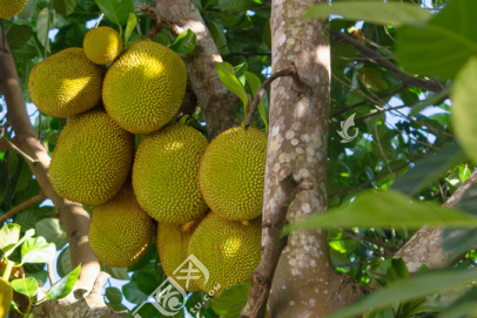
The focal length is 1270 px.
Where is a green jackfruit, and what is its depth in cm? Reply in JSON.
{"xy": [170, 174], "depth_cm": 362.3}
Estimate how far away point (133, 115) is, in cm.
365.2
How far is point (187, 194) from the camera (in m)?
3.610
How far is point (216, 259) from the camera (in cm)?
350.3
